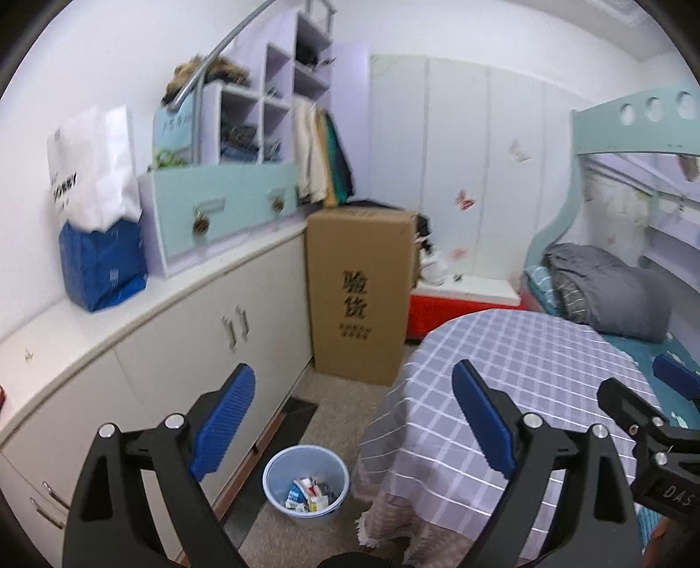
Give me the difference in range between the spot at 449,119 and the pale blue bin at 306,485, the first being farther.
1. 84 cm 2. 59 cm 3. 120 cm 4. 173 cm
2
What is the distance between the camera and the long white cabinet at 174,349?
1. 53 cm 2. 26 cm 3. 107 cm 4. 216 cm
1
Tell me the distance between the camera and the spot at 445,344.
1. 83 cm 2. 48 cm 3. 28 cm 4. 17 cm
2
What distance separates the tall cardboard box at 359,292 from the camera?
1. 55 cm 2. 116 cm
2
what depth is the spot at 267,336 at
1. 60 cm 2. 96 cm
2
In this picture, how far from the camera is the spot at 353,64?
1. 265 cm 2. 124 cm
2
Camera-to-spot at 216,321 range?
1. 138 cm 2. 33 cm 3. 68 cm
3
